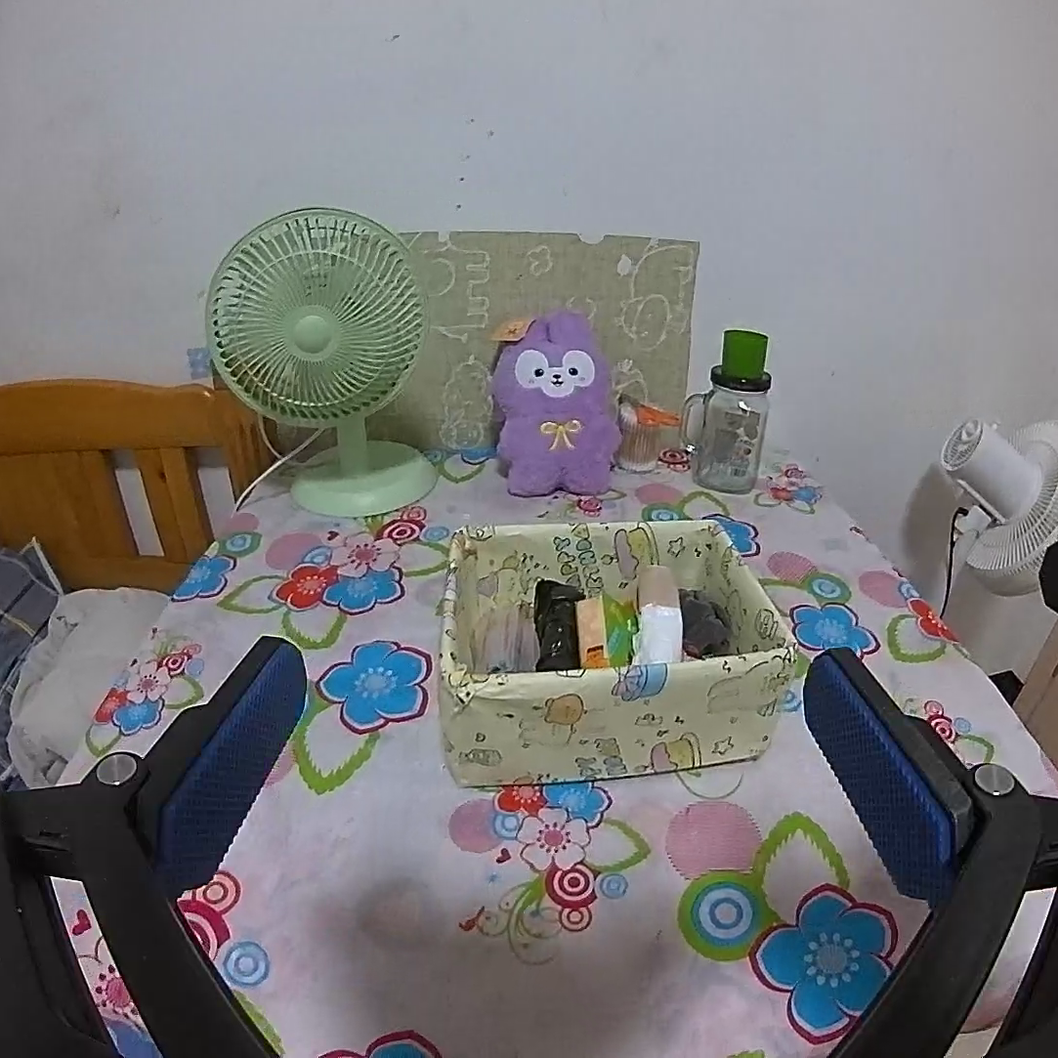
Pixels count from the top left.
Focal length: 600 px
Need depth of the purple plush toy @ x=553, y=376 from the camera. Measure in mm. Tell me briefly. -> It's about 675 millimetres away.
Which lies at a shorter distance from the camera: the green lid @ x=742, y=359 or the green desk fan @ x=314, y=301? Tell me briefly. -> The nearer one is the green desk fan.
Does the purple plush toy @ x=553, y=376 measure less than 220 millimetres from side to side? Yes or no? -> Yes.
